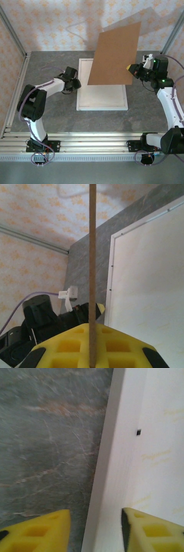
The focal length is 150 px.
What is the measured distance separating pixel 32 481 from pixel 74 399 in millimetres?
72

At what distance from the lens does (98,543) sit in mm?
105

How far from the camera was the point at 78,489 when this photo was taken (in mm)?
124

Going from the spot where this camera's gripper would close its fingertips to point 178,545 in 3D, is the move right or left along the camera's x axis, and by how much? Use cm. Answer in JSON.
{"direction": "right", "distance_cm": 3.0}

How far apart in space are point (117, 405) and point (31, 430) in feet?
0.21

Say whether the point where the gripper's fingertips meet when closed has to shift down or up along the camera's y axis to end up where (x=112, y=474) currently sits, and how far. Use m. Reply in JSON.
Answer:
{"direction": "up", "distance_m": 0.025}

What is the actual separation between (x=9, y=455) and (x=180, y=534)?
11.2 centimetres

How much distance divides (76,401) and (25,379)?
39mm

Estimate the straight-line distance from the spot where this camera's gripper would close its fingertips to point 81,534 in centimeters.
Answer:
4.4

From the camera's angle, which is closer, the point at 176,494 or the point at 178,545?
the point at 178,545

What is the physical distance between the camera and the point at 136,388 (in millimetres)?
109

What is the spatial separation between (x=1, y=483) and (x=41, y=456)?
0.03 m

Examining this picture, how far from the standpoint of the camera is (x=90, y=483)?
12.7 centimetres

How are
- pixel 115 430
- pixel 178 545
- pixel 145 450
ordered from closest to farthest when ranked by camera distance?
pixel 178 545, pixel 115 430, pixel 145 450

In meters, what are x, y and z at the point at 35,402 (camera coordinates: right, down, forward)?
(-0.042, -0.043, 0.112)

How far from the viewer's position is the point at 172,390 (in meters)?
0.15

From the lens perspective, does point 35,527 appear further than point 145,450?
No

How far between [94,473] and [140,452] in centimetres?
4.9

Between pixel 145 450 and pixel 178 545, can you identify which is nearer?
pixel 178 545

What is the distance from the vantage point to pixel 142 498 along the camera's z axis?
0.14m

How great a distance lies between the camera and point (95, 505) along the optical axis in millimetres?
114

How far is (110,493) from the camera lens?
0.11m

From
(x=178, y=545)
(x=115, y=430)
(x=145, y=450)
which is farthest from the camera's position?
(x=145, y=450)

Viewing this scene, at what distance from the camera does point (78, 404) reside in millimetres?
122

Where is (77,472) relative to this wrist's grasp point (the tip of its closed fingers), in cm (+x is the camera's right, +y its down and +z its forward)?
(-1.4, -2.4, 3.0)

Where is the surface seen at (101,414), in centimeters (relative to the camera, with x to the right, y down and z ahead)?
(0.8, -3.9, 12.8)

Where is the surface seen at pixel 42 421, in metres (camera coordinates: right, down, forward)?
(-0.037, -0.029, 0.114)
